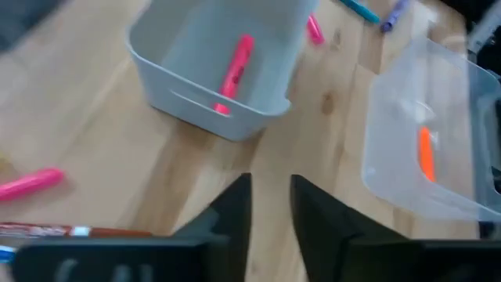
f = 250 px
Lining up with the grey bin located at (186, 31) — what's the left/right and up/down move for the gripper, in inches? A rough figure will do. Left: 3 inches, up: 3 inches.
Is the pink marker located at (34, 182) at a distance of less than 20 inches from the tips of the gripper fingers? Yes.
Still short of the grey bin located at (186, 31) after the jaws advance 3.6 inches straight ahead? Yes.
